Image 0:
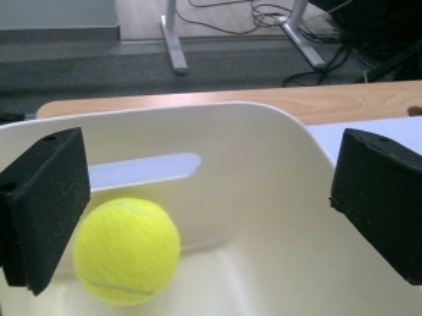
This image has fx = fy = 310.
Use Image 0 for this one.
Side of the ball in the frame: left.
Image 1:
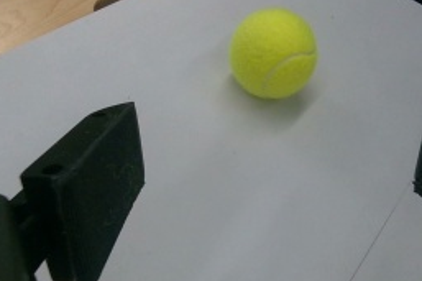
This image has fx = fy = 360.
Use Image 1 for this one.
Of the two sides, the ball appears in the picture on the right.
